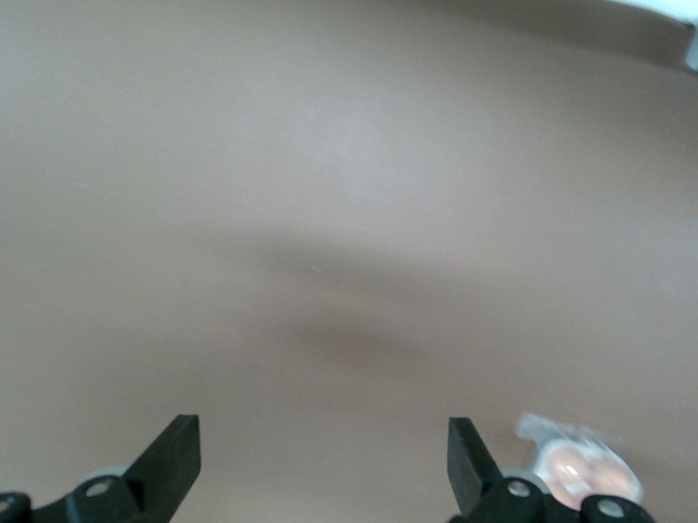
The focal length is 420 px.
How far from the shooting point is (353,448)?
516 mm

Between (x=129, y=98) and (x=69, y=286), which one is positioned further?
(x=69, y=286)

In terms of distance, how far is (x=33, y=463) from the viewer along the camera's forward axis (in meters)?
0.519

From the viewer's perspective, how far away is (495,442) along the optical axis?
1.690ft

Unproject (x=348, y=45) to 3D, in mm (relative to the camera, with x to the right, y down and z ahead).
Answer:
(-4, -231, 438)

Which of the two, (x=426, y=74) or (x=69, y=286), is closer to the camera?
(x=426, y=74)

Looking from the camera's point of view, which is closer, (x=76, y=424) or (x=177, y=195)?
(x=177, y=195)

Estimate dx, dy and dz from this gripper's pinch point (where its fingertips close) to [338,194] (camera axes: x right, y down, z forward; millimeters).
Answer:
(-5, -141, 301)

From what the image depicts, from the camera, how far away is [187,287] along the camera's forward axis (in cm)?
48.2

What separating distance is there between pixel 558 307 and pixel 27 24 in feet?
2.127

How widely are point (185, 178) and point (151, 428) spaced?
0.306m

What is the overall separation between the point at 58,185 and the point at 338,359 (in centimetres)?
36.8

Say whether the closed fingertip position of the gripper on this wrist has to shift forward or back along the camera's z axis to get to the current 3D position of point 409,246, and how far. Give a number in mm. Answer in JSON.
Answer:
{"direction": "forward", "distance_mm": 310}

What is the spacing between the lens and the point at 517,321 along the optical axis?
489 mm

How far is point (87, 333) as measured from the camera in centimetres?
49.1

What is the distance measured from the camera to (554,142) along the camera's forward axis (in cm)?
45.5

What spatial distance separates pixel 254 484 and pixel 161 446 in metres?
0.458

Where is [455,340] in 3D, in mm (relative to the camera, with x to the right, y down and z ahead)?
(120, 87, 493)

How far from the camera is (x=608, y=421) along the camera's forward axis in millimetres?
510

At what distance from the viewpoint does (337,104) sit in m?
0.448

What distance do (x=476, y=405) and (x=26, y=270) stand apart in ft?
1.793

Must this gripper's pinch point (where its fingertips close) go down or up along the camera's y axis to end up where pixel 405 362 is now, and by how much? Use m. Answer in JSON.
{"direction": "down", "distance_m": 0.051}

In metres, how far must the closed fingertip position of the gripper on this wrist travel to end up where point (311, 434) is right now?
0.378

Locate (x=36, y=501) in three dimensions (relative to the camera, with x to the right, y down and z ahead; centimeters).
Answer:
(-39.5, 29.5, 52.6)

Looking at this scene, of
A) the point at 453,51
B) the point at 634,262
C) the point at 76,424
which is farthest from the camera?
the point at 76,424

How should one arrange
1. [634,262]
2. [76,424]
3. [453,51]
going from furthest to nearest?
[76,424] > [634,262] > [453,51]

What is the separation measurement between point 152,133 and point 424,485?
0.523 metres
